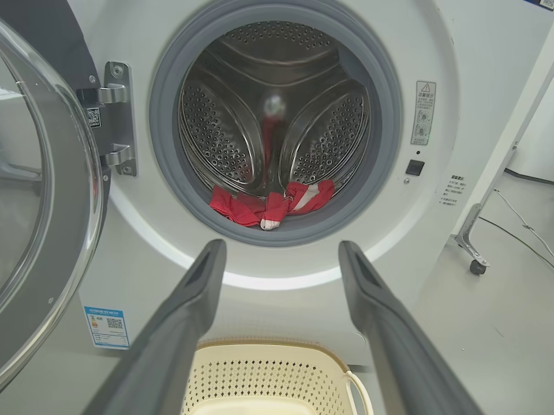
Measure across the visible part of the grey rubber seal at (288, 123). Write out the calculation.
Actual size ≈ 31.1 cm
Opposite edges: (150, 123), (401, 123)
Size in pixels = 401 − 150 = 251 px
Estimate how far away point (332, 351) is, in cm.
45.3
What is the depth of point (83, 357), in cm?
51.0
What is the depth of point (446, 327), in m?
0.778
